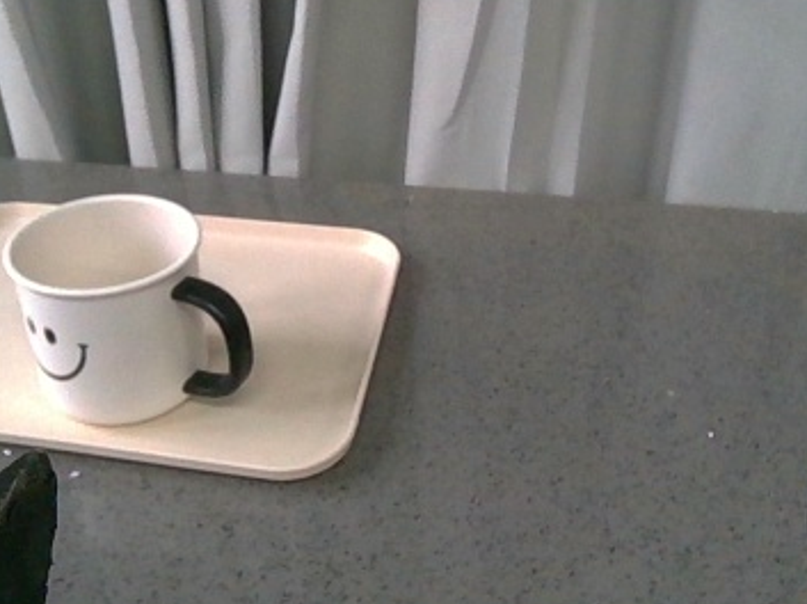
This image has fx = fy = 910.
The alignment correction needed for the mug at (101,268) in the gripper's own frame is 15cm to the left and 18cm down.
